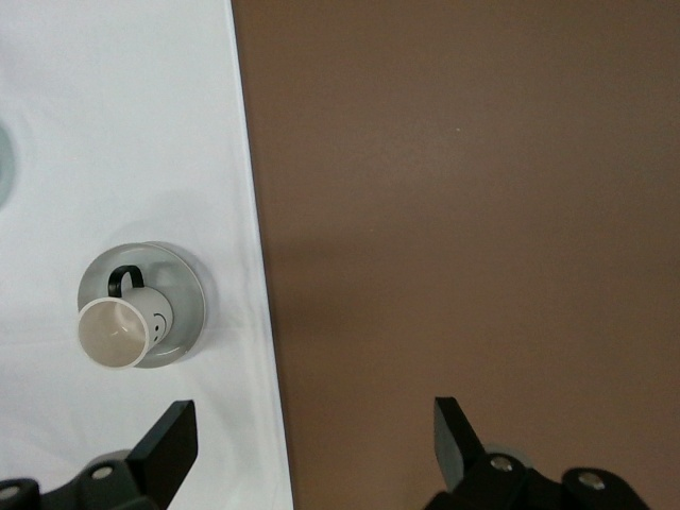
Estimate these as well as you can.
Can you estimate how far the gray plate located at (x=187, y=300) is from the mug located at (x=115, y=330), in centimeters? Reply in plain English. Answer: Between the mug located at (x=115, y=330) and the gray plate located at (x=187, y=300), the distance is 11.7 centimeters.
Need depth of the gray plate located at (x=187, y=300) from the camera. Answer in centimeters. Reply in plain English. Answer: The distance between the lens and the gray plate located at (x=187, y=300) is 59.0 centimeters.
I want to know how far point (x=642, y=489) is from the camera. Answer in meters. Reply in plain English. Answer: From the viewpoint of this photo, point (x=642, y=489) is 0.619 meters away.
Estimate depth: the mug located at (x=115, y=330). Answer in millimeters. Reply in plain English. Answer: From the viewpoint of this photo, the mug located at (x=115, y=330) is 594 millimeters away.
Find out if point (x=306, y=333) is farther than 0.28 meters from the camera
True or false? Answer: true
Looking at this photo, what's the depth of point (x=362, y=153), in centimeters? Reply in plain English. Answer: From the lens, point (x=362, y=153) is about 55.4 centimeters away.
